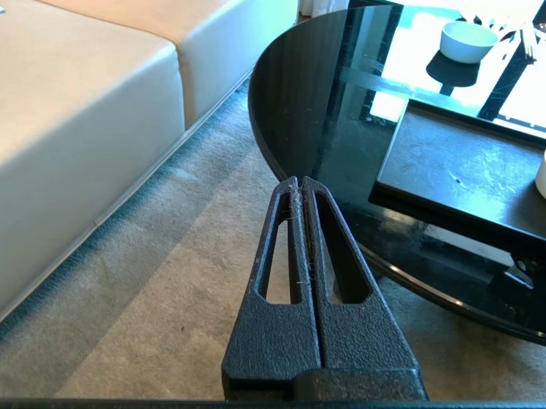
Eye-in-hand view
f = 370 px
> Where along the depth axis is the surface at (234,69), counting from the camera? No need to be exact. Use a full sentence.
In this image, the depth of the surface at (234,69) is roughly 1.20 m.
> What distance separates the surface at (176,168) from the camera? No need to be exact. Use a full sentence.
The distance from the camera to the surface at (176,168) is 1.18 m.
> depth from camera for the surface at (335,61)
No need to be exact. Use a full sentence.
The surface at (335,61) appears at a camera distance of 0.78 m.
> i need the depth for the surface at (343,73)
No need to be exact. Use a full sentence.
The surface at (343,73) has a depth from the camera of 0.75 m.
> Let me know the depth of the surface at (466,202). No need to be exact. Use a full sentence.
From the viewpoint of this photo, the surface at (466,202) is 0.52 m away.
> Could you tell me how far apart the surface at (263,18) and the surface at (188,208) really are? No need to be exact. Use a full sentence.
The actual distance between the surface at (263,18) and the surface at (188,208) is close to 0.69 m.
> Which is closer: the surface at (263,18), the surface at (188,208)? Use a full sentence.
Of the two, the surface at (263,18) and the surface at (188,208), the one nearest the camera is the surface at (188,208).
